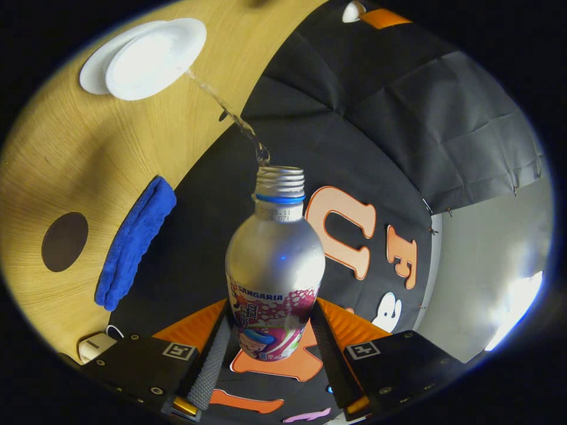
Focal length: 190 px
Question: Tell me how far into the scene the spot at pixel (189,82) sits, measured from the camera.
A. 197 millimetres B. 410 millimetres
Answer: A.

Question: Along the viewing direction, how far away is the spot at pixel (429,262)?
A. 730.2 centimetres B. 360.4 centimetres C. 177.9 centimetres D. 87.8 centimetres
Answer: D.

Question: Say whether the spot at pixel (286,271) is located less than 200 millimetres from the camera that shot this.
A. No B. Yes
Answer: B.

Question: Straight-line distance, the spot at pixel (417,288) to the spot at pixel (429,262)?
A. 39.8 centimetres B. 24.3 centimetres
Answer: B.

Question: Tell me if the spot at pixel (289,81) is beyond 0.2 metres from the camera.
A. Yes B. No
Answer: A.

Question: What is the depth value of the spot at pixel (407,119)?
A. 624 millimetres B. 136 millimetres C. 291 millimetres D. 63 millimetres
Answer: A.

